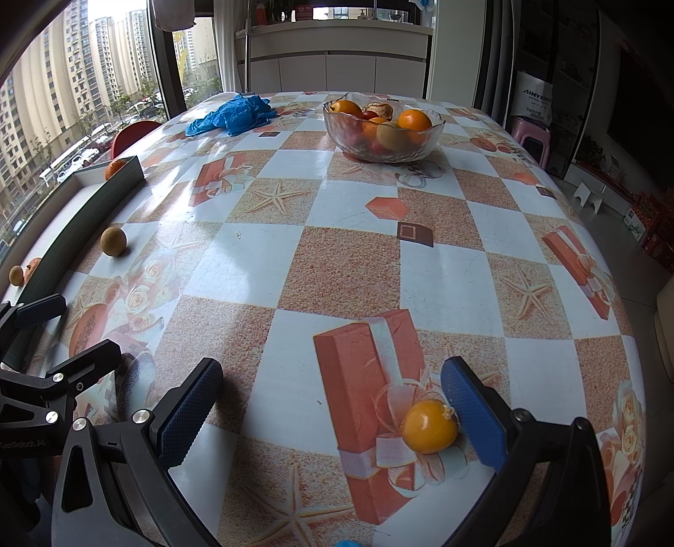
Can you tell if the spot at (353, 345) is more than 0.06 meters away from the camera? Yes
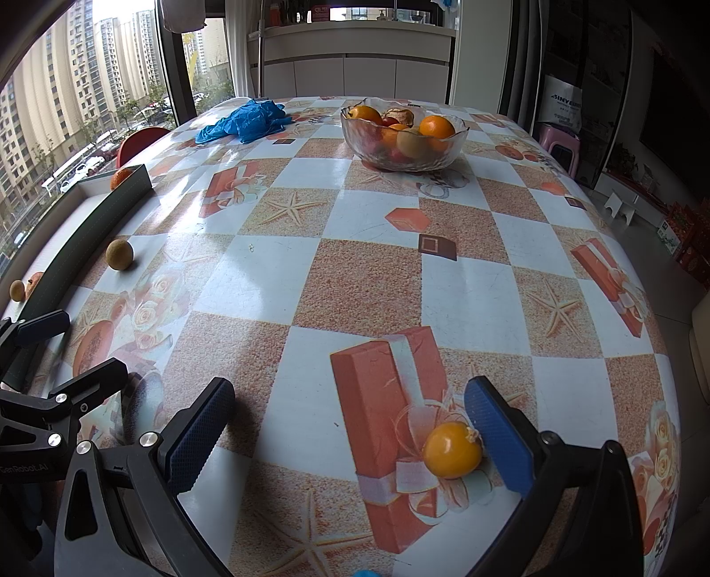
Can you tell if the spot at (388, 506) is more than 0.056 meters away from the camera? Yes
